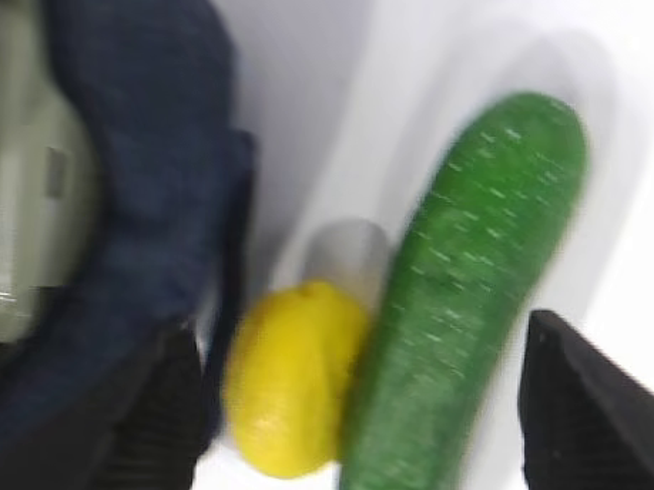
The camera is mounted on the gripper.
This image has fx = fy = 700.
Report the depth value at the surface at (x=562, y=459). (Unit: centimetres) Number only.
10.0
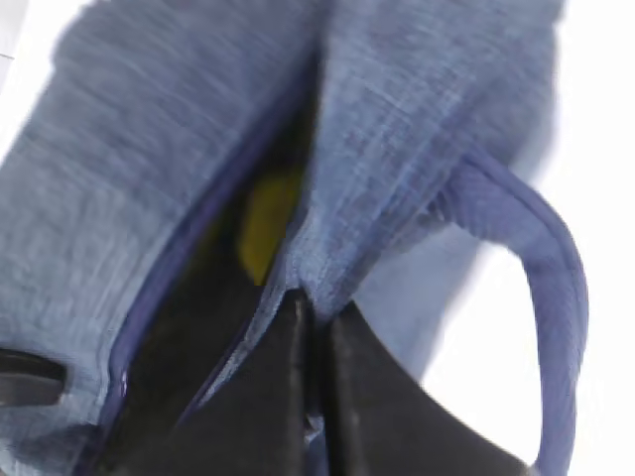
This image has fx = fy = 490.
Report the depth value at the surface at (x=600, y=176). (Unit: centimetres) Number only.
25.9
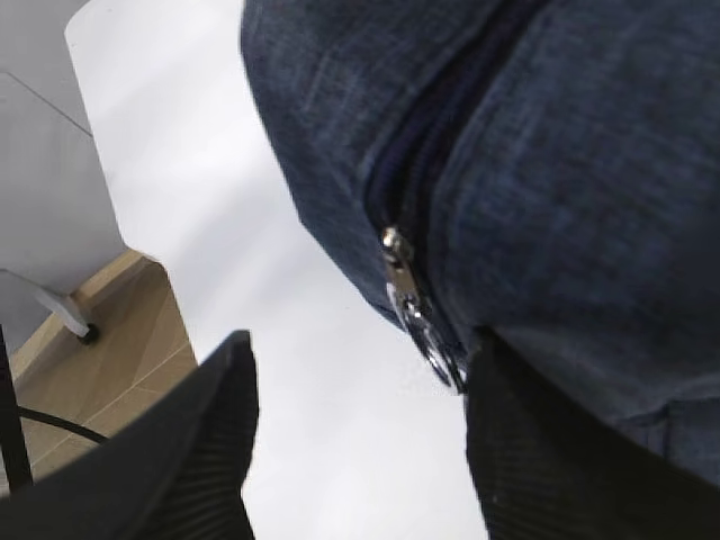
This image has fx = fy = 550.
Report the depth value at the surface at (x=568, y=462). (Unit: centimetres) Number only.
7.2
